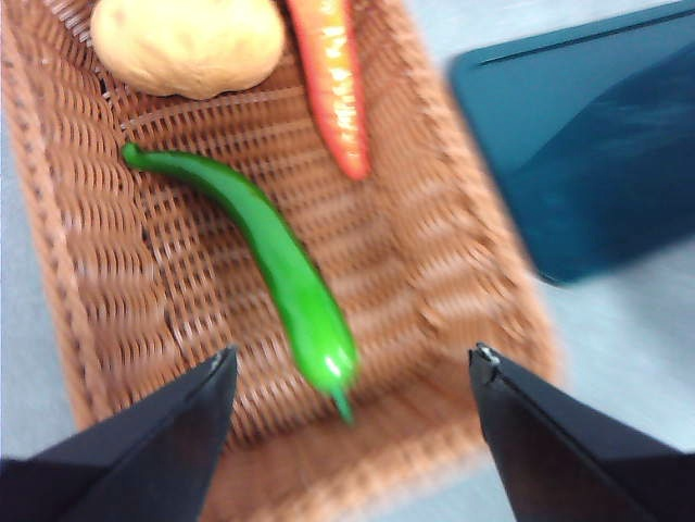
If something struck the wicker basket at (97, 294) on its right as seen in the photo, would the wicker basket at (97, 294) move toward the middle or the edge of the frame?
Answer: the edge
Which is nearer to bumping into the top border of the picture: the red-orange carrot at (331, 82) or the pepper at (285, 261)?
Answer: the red-orange carrot
